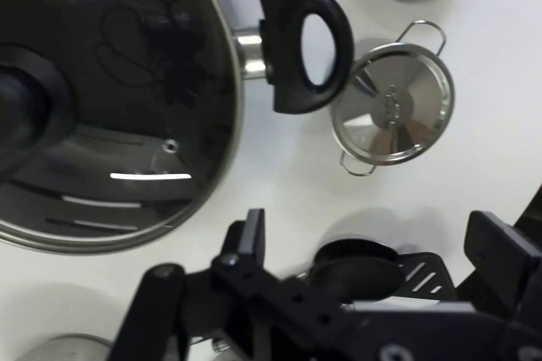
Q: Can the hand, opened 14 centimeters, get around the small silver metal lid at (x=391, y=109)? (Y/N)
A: Y
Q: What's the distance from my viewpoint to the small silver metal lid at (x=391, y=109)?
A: 12.5 inches
